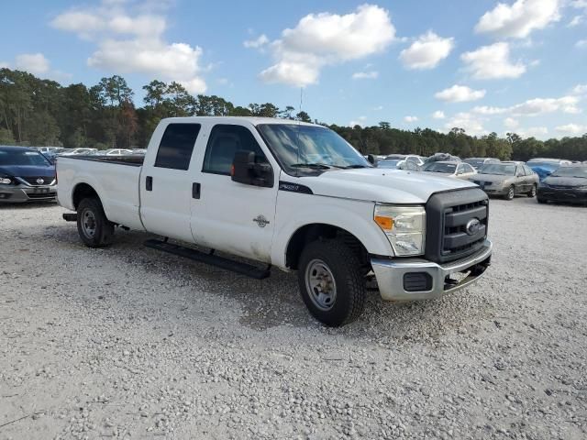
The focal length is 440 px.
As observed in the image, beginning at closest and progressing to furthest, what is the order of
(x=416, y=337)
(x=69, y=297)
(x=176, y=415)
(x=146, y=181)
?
(x=176, y=415)
(x=416, y=337)
(x=69, y=297)
(x=146, y=181)

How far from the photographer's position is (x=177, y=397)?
299 cm

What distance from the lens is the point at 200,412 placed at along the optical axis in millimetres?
2830

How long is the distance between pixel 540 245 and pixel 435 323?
5108 millimetres

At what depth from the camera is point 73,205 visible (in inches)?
284

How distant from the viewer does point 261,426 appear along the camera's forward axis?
2.72 m

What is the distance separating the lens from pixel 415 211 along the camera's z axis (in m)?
3.71

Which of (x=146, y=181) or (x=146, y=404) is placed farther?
(x=146, y=181)

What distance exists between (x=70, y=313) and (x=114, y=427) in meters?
2.06

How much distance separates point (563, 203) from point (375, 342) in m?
16.0

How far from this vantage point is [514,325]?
4.33 meters

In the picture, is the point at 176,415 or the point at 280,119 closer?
the point at 176,415

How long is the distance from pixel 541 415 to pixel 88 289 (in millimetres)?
4611

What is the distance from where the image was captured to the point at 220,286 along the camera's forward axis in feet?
17.4

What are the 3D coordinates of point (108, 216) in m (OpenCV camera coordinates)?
(-2.77, -0.05, 6.54)

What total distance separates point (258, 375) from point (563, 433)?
2.05 m

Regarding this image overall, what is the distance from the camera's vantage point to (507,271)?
20.6 feet

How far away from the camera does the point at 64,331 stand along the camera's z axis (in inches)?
156

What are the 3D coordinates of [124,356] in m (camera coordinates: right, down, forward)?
(-1.37, 1.10, 3.53)

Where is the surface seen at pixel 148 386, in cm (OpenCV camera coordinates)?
(-104, 119, 311)

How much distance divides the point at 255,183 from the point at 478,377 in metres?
2.63

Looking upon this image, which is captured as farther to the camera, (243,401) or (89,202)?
(89,202)

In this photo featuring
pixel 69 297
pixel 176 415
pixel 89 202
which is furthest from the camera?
pixel 89 202
